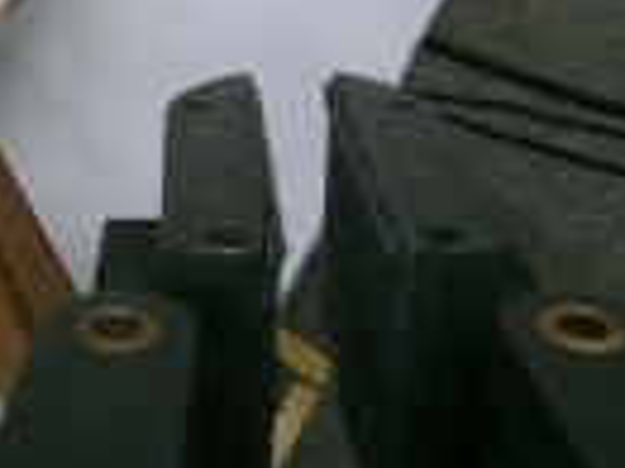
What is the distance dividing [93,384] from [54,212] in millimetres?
90

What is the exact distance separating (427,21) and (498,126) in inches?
28.36

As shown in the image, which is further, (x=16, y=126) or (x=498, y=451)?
(x=16, y=126)

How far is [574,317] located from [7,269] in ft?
0.28

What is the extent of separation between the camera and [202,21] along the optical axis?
166 mm

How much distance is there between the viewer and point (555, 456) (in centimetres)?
6.5

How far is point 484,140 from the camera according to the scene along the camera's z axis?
875 mm

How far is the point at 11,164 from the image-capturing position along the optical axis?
152 mm

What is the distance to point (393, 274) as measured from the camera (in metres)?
0.08

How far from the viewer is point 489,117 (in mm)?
881

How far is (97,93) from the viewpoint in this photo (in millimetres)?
158

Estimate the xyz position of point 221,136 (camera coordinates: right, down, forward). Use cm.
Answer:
(-0.9, -0.9, 9.5)

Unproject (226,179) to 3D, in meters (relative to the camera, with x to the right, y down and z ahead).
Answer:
(-0.008, -0.005, 0.089)

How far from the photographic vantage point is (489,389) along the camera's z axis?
76 millimetres

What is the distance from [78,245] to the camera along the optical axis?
0.15 metres

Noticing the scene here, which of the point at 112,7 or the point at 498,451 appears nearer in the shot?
the point at 498,451

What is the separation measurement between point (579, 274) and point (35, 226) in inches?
30.21

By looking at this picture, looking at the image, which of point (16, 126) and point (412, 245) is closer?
point (412, 245)

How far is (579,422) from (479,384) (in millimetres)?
17

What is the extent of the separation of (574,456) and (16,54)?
0.392 ft

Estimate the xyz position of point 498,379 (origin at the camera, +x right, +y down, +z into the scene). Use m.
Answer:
(0.012, 0.010, 0.074)
